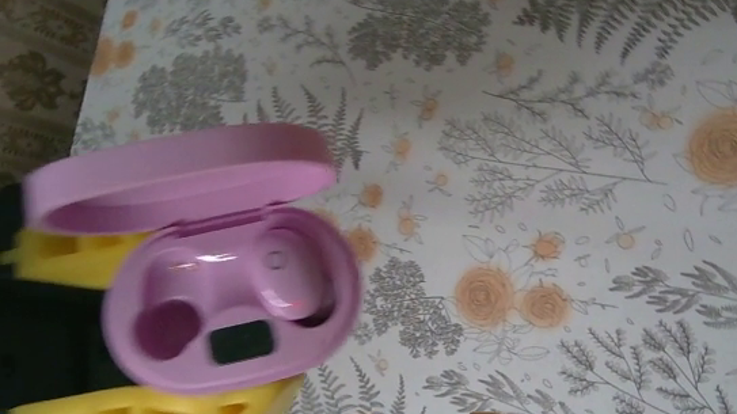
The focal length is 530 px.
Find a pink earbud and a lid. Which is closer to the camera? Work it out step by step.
Pink earbud: at (291, 278), depth ≈ 11.7 cm
Lid: at (200, 159), depth ≈ 9.2 cm
Compare the depths: 9.2 < 11.7
Answer: lid
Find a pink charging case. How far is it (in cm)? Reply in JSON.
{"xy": [190, 326], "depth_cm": 12.8}
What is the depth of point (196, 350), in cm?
12.0
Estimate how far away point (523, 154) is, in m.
0.360
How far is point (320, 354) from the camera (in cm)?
12.2
